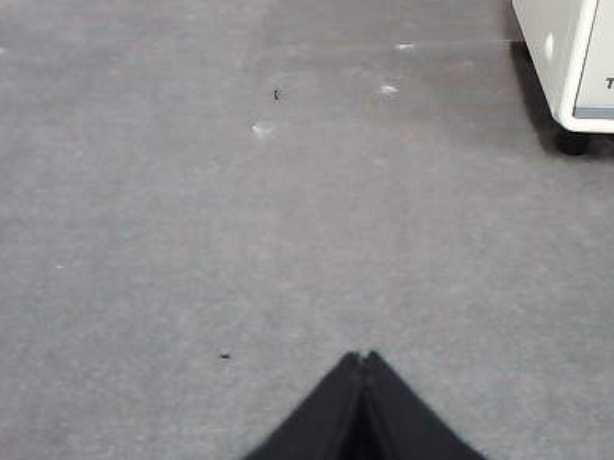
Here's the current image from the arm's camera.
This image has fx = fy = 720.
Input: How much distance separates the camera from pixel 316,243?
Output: 34.1 centimetres
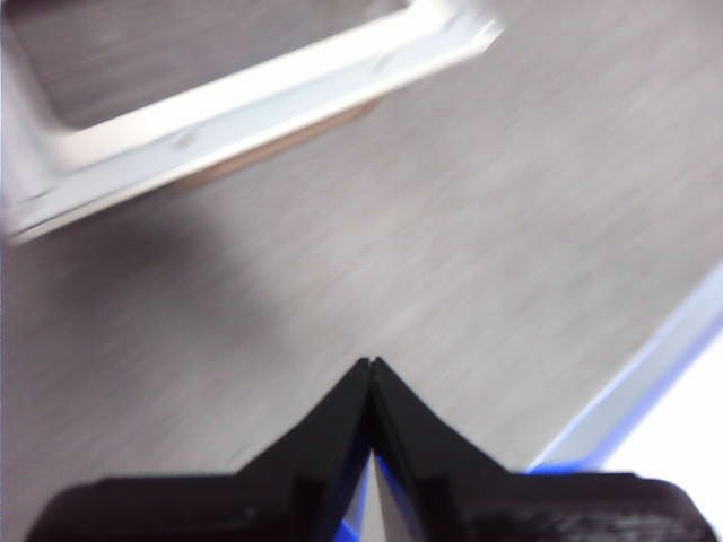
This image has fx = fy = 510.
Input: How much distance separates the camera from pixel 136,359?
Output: 26.4 centimetres
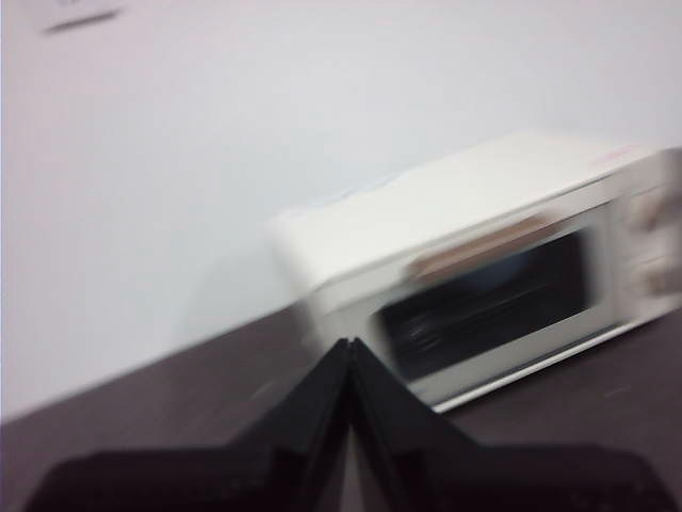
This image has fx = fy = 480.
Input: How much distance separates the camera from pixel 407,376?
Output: 43.8 centimetres
